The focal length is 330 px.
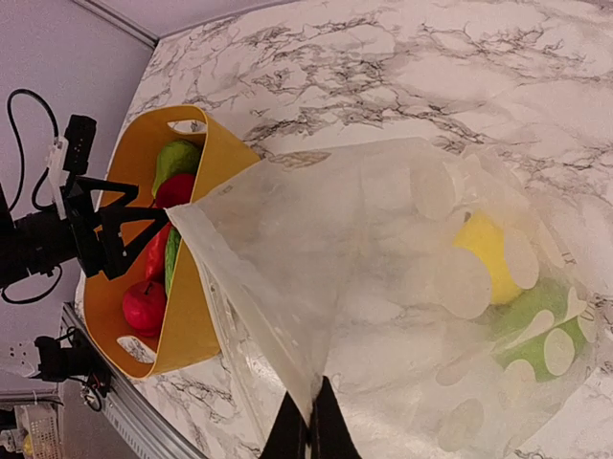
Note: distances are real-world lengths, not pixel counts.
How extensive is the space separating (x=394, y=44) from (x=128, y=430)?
0.755 meters

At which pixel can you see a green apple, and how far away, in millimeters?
(536, 330), 217 millimeters

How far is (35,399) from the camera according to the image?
2.039 feet

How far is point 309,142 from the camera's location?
0.383 m

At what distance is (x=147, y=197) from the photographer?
18.09 inches

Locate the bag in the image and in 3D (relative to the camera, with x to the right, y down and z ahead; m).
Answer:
(354,220), at (0.050, -0.006, 0.292)

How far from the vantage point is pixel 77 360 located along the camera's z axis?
0.540 m

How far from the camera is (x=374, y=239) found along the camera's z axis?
0.289 m

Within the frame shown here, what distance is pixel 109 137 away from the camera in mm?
722

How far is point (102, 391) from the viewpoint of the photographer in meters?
0.526

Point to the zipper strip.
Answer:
(244, 297)

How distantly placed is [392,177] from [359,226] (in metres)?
0.059

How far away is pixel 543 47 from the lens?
25.0cm

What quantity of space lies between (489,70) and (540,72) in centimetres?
5.7

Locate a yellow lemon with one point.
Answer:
[488,247]

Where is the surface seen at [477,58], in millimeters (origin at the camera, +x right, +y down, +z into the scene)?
(194, -182, 290)

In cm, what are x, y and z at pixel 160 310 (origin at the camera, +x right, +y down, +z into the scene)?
(-18.5, 11.1, 40.6)

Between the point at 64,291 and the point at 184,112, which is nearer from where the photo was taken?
the point at 184,112

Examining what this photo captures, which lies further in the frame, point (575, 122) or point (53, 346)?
point (53, 346)

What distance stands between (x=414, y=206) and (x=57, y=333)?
2.999 feet

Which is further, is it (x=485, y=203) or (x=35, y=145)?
(x=35, y=145)
